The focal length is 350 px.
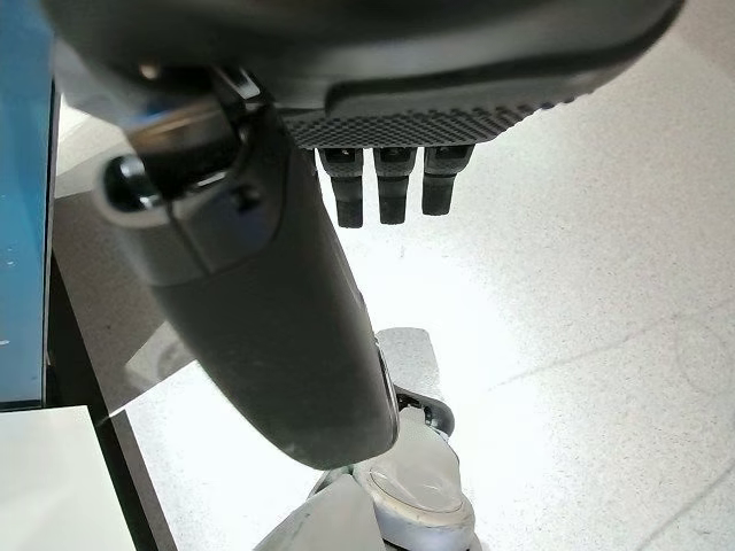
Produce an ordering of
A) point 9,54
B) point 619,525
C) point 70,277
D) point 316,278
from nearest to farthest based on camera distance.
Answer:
1. point 316,278
2. point 9,54
3. point 619,525
4. point 70,277

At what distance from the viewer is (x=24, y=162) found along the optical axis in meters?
0.252

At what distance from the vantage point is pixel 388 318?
607 mm

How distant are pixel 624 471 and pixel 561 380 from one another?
148 millimetres

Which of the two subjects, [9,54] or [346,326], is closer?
[346,326]

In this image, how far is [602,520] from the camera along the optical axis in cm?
49.8

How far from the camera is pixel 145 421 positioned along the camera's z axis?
637 millimetres

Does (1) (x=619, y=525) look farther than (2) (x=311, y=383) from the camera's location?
Yes

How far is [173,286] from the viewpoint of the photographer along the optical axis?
0.173ft

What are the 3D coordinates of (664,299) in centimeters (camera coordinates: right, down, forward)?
(46.8, 1.9, 54.5)

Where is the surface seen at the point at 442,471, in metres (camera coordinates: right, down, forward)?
(0.056, 0.136, 0.256)

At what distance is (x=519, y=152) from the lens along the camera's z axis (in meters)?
0.635

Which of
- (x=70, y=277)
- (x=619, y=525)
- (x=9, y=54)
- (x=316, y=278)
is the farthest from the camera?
(x=70, y=277)

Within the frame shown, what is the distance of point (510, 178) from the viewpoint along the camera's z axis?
2.055ft

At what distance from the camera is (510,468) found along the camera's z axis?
0.530 meters

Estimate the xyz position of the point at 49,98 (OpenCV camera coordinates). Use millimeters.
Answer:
(-211, -126, 229)

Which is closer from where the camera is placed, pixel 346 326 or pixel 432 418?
pixel 346 326

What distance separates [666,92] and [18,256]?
3.160ft

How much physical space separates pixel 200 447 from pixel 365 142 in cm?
68.3

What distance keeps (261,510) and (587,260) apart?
0.680 meters

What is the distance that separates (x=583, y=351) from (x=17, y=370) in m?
0.771

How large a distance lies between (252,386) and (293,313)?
2.0 cm

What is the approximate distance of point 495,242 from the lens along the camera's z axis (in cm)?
60.5
